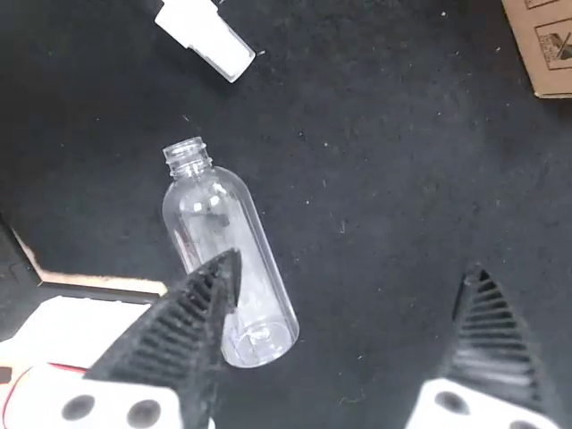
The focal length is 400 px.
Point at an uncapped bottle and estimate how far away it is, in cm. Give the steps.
Pixel: (214, 210)
Opposite edges: (180, 142), (268, 362)
Span in pixels = √((268 − 180)² + (362 − 142)²) = 237 px
True span ≈ 11.4 cm
Depth = focal length × true span ÷ span in pixels = 400 × 11.4 ÷ 237 = 19.2 cm
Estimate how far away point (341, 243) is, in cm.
22.3
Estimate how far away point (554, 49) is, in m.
0.189
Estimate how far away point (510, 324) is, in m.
0.094
